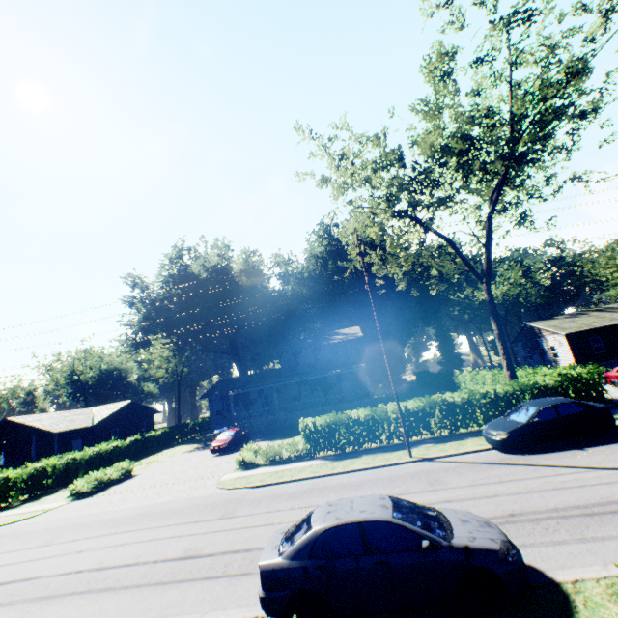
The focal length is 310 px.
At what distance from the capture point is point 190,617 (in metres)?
6.59

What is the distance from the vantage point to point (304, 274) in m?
70.1

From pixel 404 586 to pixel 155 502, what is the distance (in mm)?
14663

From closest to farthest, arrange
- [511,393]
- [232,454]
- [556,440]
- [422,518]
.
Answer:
[422,518], [556,440], [511,393], [232,454]

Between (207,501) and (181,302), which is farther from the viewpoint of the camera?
(181,302)

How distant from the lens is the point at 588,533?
680 centimetres

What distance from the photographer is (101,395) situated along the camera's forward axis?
219 feet

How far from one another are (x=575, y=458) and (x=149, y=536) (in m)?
15.7

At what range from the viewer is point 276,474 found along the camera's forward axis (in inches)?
635

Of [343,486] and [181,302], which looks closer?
[343,486]

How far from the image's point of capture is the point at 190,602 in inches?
280

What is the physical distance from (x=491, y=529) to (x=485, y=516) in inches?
118

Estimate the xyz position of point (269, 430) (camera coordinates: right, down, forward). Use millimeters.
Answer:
(-4647, 14401, 36719)

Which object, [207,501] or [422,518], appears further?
[207,501]

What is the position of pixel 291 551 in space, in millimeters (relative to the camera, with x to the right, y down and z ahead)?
(-343, 4657, 5926)

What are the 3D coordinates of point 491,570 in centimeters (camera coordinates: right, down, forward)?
(308, 441, 522)

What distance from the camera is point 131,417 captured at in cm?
4053

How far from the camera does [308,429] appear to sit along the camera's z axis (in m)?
18.7

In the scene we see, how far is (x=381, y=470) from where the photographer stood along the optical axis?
45.4ft

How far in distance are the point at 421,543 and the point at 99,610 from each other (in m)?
7.93

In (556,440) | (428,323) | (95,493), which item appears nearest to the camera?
(556,440)

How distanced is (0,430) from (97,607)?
117 ft

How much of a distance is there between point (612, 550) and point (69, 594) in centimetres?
1317
